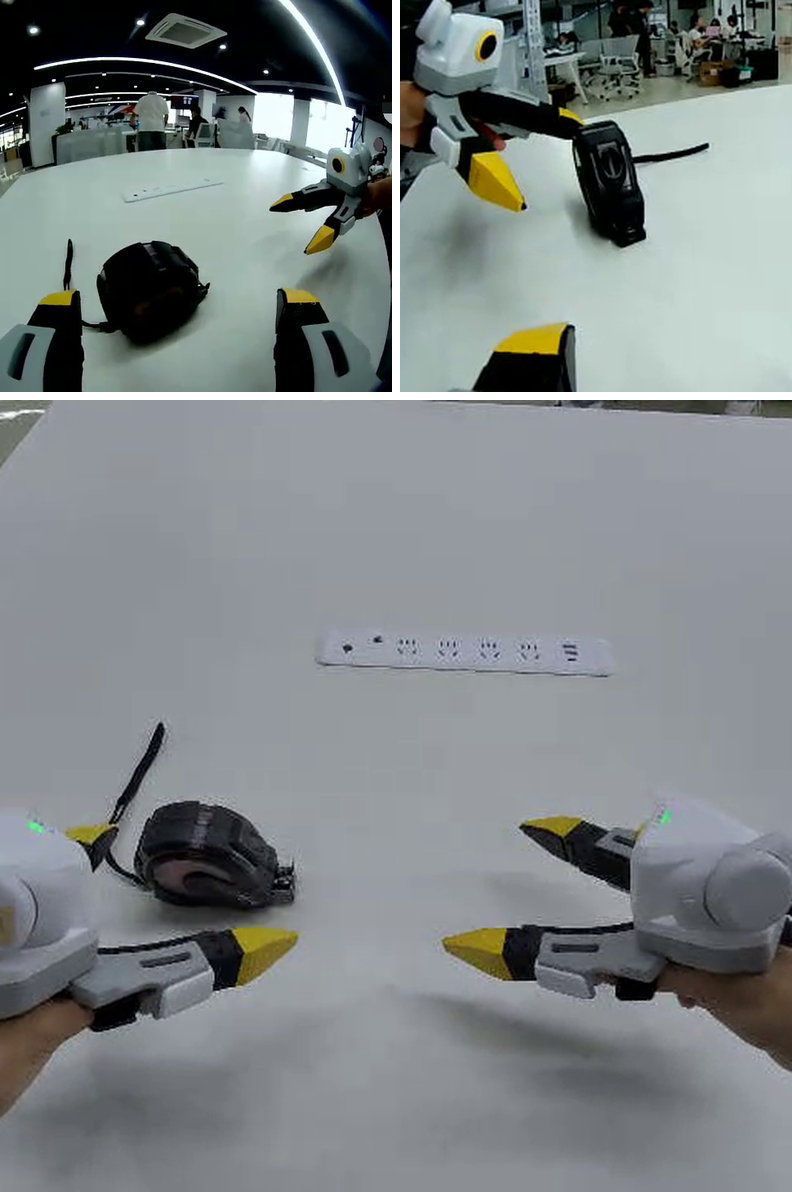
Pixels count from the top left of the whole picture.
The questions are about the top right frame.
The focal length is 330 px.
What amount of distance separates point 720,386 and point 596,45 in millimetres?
5389

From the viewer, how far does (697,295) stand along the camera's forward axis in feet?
0.663

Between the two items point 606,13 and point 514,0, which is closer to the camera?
point 514,0

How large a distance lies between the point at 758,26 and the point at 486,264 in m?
6.059

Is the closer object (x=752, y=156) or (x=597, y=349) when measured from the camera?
(x=597, y=349)

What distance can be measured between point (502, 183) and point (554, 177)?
0.217 meters

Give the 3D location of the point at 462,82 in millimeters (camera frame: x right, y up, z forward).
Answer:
(-124, 92, 257)

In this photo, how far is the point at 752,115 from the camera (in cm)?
52.4

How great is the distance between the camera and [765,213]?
264mm

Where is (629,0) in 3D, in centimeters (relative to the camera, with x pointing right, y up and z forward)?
(37.6, 360.8, 532.2)

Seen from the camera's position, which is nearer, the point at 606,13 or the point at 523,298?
the point at 523,298

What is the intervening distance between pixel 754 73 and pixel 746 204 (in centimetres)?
488.1

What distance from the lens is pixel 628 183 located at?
0.878 feet

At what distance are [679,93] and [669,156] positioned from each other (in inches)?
165.90

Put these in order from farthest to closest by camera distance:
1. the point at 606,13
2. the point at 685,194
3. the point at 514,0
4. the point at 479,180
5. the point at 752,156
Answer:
the point at 606,13, the point at 514,0, the point at 752,156, the point at 685,194, the point at 479,180

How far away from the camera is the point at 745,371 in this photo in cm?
14.4

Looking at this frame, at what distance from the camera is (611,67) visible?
466.0cm

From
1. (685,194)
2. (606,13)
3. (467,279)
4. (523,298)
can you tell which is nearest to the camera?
(523,298)

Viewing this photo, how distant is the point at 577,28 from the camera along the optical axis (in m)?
5.627

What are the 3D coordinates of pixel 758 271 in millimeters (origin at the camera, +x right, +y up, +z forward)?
(112, -56, 205)

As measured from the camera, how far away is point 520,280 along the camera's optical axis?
0.842 feet

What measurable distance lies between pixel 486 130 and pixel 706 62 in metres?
4.826

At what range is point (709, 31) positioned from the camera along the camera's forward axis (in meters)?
4.611
